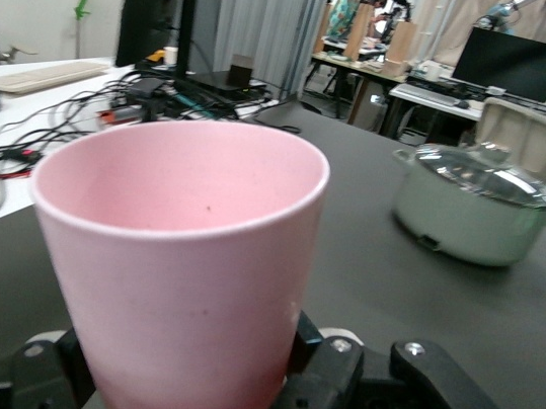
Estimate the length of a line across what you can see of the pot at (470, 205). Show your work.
Actual size ~ 20.7 cm
Edge pixels: (469, 149), (469, 260)
Apparent size = 260 - 149 = 111 px
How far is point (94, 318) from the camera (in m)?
0.085
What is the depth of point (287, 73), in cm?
139.5
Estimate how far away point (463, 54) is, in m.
2.310
